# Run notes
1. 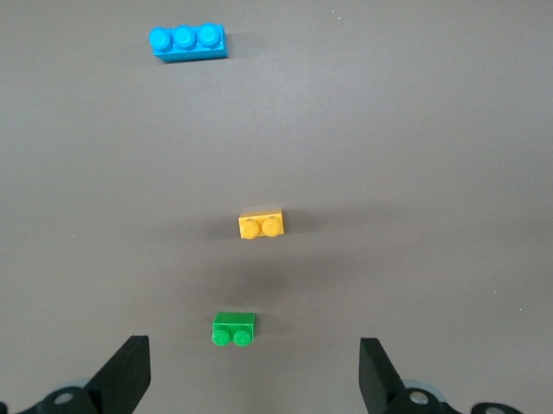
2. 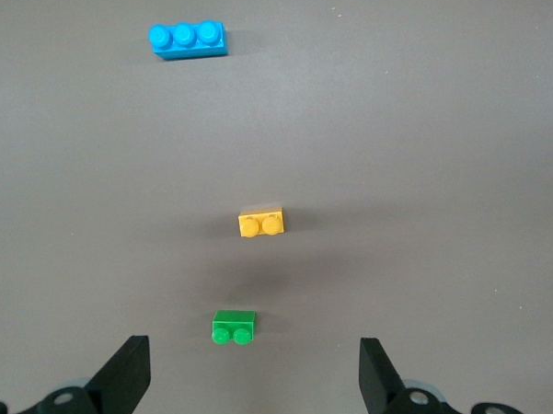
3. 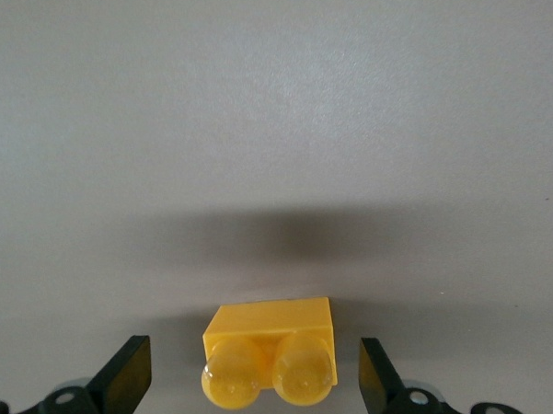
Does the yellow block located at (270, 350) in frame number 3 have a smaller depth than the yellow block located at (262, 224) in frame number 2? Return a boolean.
true
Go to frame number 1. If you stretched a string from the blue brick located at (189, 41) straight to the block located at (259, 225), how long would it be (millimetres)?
262
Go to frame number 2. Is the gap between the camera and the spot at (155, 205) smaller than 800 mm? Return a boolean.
true
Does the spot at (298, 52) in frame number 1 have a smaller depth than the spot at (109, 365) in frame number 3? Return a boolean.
false
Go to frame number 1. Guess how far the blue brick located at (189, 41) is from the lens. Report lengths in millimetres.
456
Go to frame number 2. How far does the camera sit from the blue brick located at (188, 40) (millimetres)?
455
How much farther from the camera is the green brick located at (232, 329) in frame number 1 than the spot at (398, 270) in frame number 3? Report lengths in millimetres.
349
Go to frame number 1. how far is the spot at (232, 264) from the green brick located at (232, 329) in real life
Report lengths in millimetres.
99
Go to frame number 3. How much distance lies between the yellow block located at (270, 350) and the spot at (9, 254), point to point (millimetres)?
164
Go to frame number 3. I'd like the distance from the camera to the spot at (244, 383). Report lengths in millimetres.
154
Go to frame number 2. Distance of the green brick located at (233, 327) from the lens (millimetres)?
542
